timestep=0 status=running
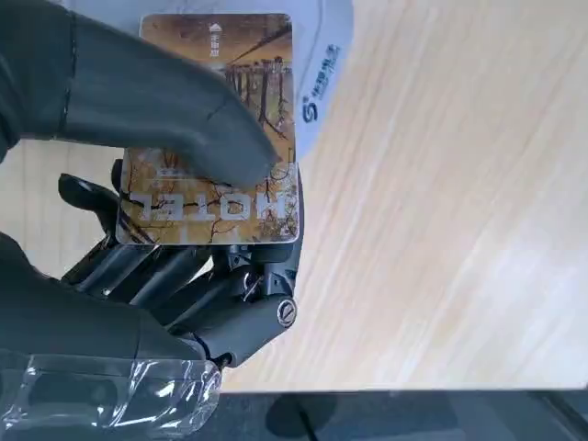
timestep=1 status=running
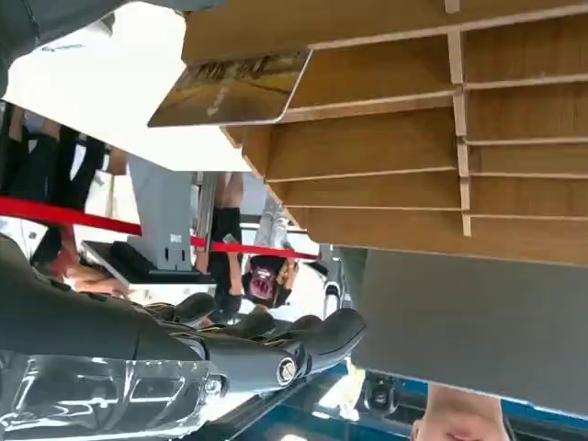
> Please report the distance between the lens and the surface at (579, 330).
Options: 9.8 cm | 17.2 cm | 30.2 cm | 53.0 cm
30.2 cm
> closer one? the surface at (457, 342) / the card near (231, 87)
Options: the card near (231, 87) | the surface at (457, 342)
the card near (231, 87)
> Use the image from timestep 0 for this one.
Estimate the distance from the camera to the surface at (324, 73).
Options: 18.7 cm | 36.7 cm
18.7 cm
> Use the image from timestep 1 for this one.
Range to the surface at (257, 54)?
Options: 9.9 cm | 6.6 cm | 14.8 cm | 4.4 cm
14.8 cm
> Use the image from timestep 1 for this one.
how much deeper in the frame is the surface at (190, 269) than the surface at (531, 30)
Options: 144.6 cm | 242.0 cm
144.6 cm
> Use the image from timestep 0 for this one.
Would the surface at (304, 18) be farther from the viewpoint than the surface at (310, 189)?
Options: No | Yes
No
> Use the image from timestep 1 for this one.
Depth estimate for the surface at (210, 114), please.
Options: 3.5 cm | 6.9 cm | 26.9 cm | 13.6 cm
13.6 cm
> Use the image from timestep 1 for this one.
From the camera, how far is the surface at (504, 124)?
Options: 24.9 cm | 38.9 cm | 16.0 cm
16.0 cm
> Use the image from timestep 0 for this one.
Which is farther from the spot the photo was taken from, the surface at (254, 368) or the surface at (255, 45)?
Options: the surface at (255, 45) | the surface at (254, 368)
the surface at (254, 368)
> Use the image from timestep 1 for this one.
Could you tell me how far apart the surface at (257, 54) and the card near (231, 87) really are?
1.8 cm
